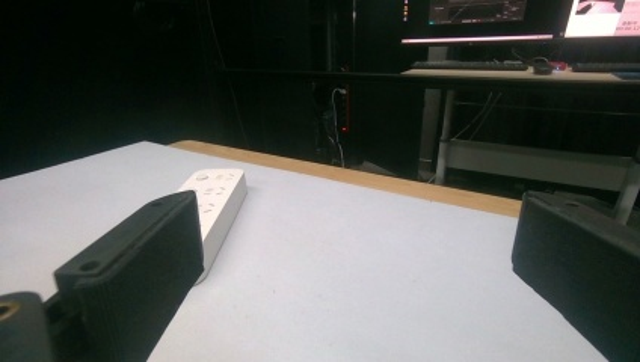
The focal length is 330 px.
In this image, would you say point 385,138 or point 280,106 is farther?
point 385,138

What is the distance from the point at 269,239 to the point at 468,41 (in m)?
1.510

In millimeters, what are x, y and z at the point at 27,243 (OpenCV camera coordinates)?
(-308, 66, 344)

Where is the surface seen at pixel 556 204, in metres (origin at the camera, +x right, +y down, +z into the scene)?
(0.059, 0.006, 0.081)

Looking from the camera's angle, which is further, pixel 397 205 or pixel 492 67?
pixel 492 67

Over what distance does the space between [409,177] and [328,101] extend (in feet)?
2.279

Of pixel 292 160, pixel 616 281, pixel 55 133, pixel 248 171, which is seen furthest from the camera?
pixel 55 133

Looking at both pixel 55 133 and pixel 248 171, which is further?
pixel 55 133

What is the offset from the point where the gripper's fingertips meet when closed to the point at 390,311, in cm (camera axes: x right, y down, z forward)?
(4.5, 9.4, 13.9)

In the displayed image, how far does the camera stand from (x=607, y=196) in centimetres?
166.0

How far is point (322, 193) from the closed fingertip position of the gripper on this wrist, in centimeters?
33.9

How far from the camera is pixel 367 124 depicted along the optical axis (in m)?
2.225

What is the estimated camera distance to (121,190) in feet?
1.546

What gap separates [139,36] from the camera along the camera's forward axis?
1.209 m

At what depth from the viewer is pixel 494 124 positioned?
75.94 inches

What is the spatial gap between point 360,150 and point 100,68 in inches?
64.06

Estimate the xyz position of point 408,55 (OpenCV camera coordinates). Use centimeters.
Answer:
(45.4, -64.4, 167.5)

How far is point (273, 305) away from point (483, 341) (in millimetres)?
154

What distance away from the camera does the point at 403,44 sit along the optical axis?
1.621 m

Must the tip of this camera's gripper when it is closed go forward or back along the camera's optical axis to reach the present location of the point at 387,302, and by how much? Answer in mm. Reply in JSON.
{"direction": "forward", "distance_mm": 147}

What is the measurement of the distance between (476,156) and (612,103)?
688 millimetres

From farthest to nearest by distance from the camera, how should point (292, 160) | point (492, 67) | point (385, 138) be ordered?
point (385, 138), point (492, 67), point (292, 160)

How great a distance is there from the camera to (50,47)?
951 mm

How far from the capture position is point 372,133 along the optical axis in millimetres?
2207

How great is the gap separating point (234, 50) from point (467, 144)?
4.229ft

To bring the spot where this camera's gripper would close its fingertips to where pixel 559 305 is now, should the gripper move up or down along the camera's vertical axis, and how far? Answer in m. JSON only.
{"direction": "down", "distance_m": 0.023}

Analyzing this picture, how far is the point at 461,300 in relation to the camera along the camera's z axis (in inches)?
10.24
